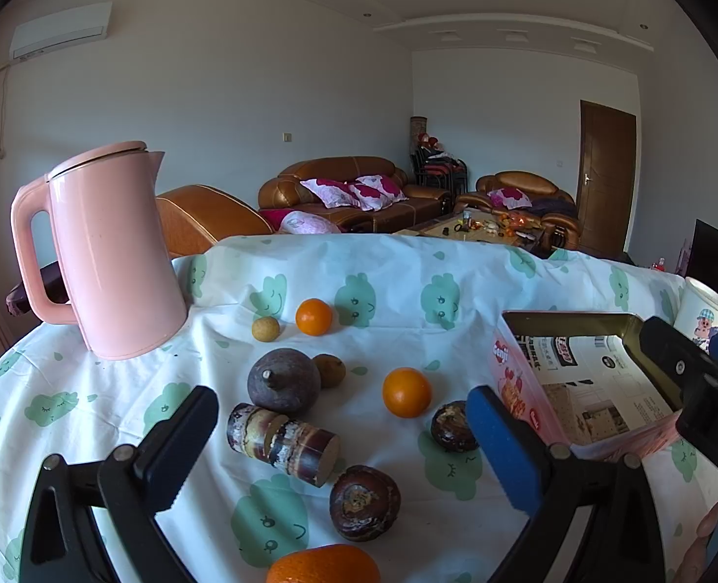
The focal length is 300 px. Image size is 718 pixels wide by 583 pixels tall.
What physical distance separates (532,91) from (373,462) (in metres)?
4.79

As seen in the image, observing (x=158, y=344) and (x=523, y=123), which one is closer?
(x=158, y=344)

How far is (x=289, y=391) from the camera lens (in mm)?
177

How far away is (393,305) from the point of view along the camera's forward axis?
12.65 inches

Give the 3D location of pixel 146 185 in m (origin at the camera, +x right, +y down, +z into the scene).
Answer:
(-0.214, -0.111, 0.235)

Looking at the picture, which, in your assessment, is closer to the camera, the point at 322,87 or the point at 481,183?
the point at 322,87

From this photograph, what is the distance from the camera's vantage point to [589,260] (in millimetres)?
330

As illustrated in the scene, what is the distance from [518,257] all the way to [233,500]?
37.0 cm

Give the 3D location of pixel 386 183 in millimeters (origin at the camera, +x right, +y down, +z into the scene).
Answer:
(308, -1166, 3095)

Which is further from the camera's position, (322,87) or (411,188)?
(411,188)

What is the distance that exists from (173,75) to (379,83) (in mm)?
2785

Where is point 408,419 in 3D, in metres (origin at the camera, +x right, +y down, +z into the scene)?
(0.036, 0.090, 0.197)

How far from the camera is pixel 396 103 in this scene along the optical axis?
378.8cm

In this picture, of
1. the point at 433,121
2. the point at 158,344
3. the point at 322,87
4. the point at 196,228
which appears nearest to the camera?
the point at 158,344

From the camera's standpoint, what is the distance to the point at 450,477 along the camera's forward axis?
0.490 ft

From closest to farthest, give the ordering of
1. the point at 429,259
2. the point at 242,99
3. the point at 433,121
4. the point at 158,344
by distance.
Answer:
the point at 158,344
the point at 429,259
the point at 242,99
the point at 433,121

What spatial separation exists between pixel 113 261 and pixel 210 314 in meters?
0.12

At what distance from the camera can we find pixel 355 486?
0.13 metres

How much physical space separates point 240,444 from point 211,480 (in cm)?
3.4

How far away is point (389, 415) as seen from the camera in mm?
200

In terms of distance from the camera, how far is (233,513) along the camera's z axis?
12.3 centimetres

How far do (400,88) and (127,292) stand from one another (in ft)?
15.65

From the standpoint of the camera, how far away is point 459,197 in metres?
3.43
